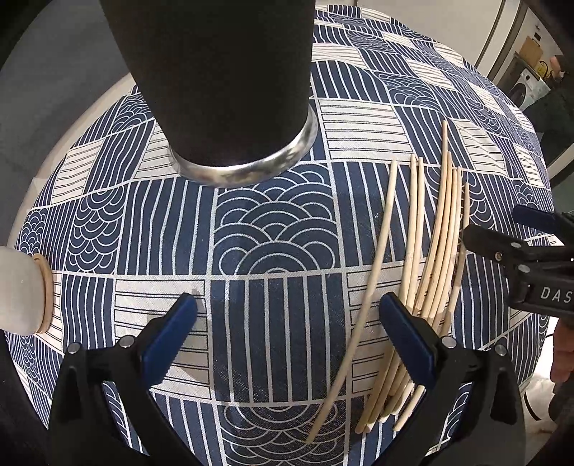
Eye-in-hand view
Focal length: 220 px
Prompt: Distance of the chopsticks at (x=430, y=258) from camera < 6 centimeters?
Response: no

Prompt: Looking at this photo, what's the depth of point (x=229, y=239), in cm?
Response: 12.5 centimeters

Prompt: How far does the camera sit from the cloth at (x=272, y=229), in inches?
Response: 5.0 inches

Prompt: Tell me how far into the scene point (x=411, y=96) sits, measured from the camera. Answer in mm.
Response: 177 millimeters

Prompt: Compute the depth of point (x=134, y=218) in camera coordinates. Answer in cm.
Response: 13.0 centimeters

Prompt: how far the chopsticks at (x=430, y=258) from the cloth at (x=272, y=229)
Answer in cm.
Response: 10.1 centimeters

